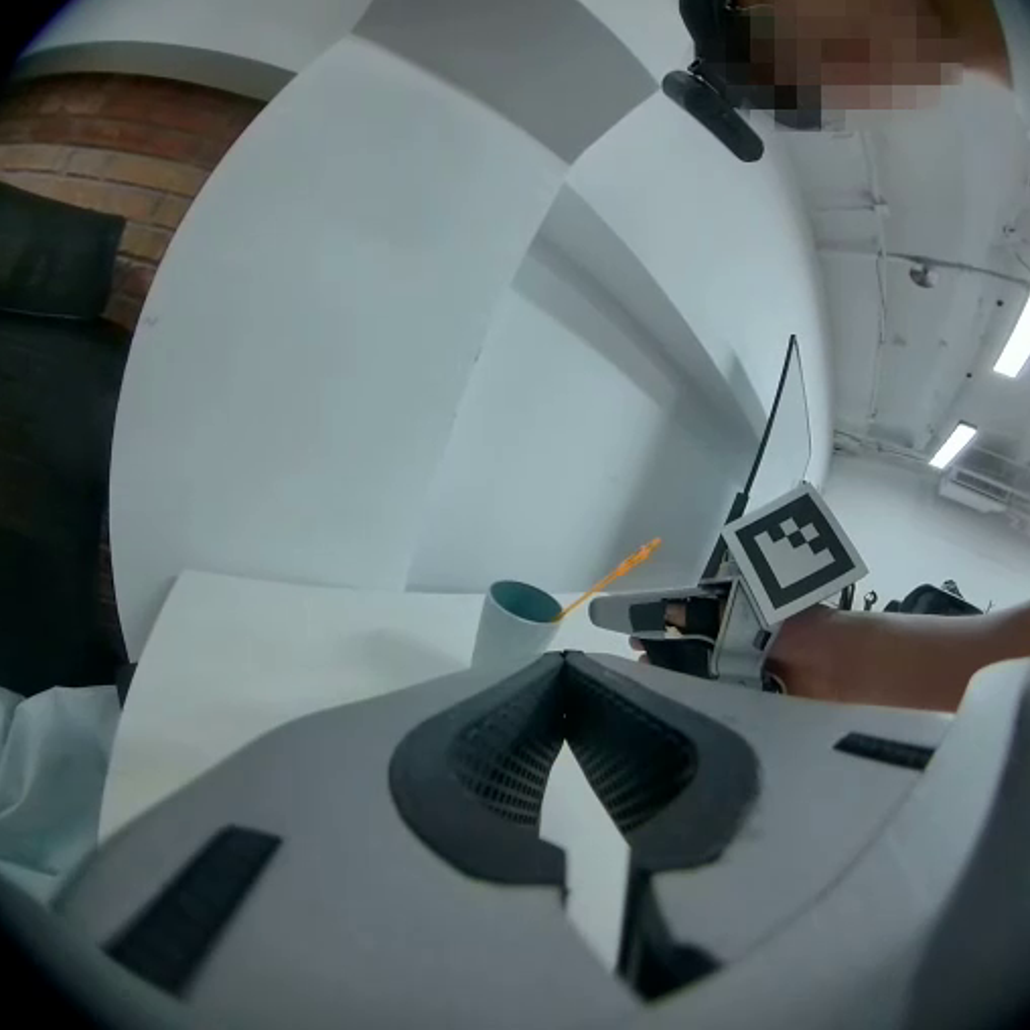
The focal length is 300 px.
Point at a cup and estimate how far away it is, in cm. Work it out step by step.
Position in the image: (518, 621)
Edge pixels: (479, 620), (555, 635)
Apparent span = √((555 - 479)² + (635 - 620)²) = 77 px
Real span ≈ 7.1 cm
Distance = focal length × real span / apparent span = 300 × 7.1 / 77 = 27.7 cm
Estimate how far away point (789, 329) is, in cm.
116.3
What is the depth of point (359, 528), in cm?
35.5
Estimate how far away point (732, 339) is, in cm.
82.3
